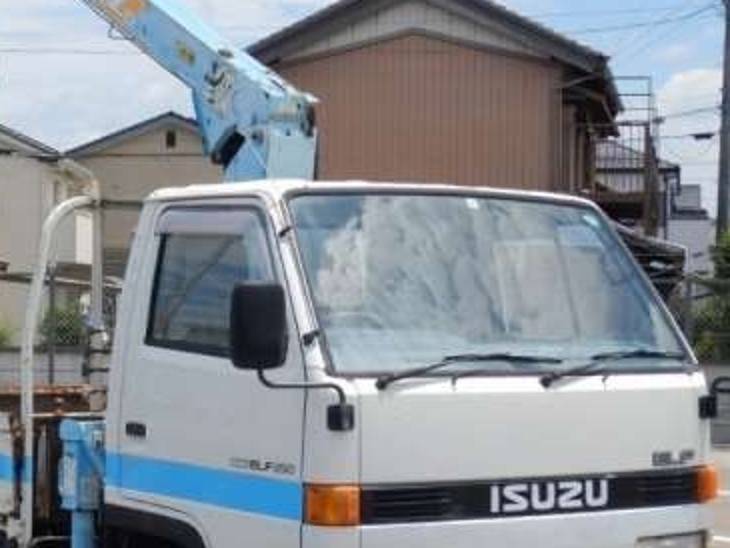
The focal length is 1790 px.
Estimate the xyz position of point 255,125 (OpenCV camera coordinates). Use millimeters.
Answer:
(-681, -923, 11085)

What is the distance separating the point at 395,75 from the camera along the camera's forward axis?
3429 centimetres

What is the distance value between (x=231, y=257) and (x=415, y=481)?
4.10ft

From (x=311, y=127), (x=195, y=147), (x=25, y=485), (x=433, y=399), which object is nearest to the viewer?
(x=433, y=399)

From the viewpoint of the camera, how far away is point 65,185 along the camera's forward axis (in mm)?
56475

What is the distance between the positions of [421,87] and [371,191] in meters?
27.4

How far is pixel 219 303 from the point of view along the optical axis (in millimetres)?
7013

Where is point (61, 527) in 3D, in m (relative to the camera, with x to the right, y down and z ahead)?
(-1.36, 1.13, 7.95)

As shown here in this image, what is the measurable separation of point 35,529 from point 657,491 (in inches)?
108

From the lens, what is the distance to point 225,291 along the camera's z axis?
7.01 meters

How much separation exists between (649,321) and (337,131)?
27292mm

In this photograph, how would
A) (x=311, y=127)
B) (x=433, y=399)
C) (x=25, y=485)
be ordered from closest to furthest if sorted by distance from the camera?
(x=433, y=399) → (x=25, y=485) → (x=311, y=127)

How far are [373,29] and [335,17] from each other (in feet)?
2.50

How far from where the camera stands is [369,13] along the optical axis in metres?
34.2

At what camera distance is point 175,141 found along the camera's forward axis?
56872 mm

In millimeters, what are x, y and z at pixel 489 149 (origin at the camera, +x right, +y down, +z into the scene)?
(2326, -2350, 33899)

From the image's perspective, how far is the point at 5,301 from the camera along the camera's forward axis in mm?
43450

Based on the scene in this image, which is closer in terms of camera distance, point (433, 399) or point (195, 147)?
point (433, 399)

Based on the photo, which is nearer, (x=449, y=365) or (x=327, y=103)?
(x=449, y=365)

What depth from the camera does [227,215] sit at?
710 centimetres

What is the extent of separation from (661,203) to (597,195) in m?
4.91

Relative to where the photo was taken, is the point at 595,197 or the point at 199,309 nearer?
the point at 199,309

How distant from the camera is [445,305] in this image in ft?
22.8
